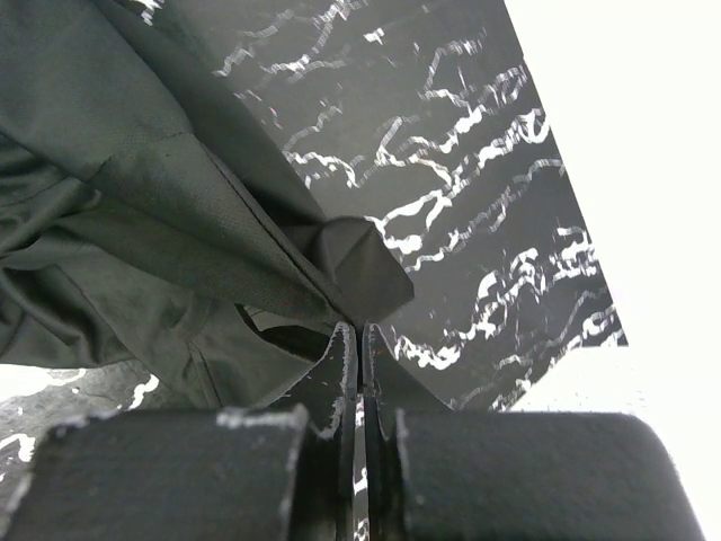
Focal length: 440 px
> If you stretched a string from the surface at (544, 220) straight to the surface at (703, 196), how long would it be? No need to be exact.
5 in
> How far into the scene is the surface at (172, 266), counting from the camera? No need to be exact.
8 in
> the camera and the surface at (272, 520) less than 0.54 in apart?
no
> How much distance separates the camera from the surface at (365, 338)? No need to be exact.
5 in
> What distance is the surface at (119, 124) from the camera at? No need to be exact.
7 in
